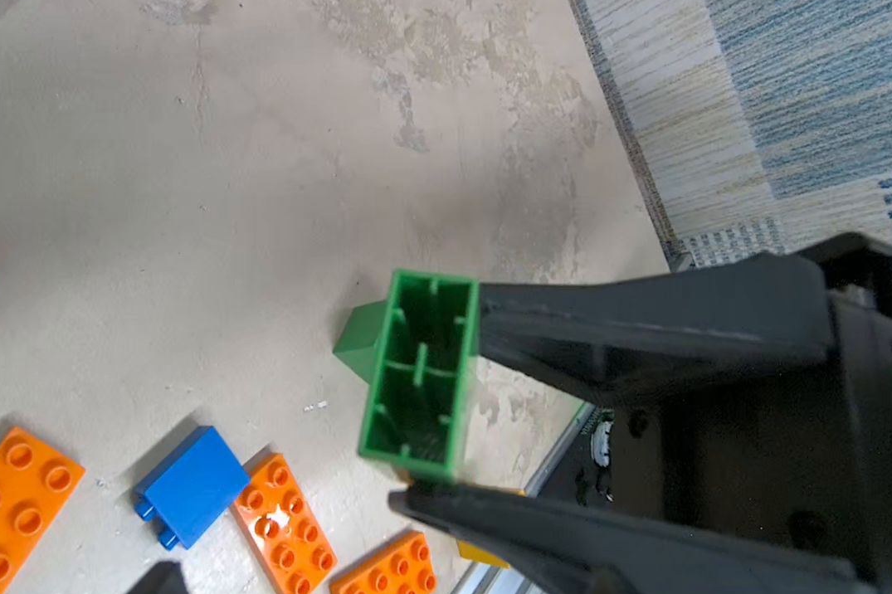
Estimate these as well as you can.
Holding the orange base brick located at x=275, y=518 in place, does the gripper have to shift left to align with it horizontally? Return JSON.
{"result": true}

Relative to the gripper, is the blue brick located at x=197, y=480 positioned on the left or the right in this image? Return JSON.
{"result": "left"}

